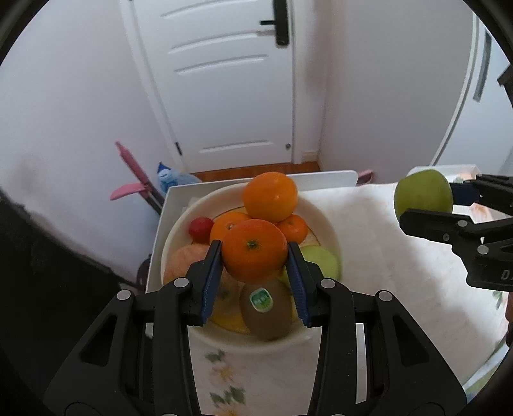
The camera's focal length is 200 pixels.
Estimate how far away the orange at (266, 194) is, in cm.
21.1
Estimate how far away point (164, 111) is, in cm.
97.5
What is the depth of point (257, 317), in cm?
14.4
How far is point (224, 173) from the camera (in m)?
1.36
